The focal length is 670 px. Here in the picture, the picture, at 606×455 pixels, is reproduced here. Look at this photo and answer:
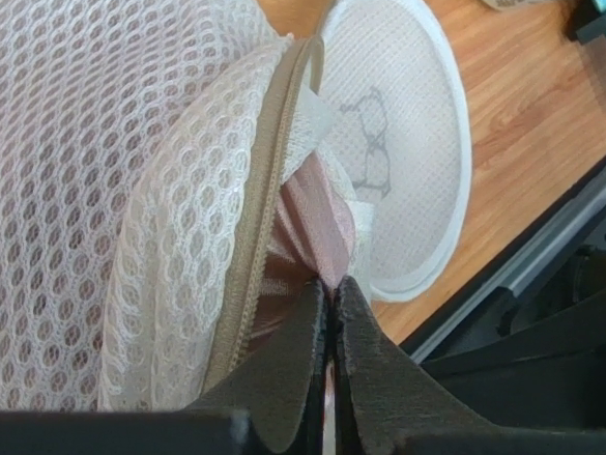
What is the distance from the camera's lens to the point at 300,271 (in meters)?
0.143

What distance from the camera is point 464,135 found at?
14.80 inches

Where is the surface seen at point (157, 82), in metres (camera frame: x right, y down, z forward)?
(-0.030, -0.030, 0.139)

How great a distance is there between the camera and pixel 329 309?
0.417ft

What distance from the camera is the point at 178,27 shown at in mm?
147

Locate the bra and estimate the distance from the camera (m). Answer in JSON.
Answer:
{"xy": [313, 218], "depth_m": 0.143}

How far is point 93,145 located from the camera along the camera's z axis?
0.135 metres

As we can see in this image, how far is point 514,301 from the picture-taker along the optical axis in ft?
1.415

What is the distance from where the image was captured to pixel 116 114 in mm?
136

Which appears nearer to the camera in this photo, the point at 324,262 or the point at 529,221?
the point at 324,262

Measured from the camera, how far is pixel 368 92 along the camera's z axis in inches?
13.07

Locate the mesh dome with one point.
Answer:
(21, 187)

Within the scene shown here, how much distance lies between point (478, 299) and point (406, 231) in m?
0.091

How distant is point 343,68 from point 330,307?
212mm

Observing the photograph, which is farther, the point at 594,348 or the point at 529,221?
the point at 529,221

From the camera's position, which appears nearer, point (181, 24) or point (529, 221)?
point (181, 24)

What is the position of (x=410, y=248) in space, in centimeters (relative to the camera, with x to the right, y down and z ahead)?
(5.7, 1.1, 35.2)

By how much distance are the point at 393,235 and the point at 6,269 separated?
234 millimetres

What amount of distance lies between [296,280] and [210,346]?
0.028 m
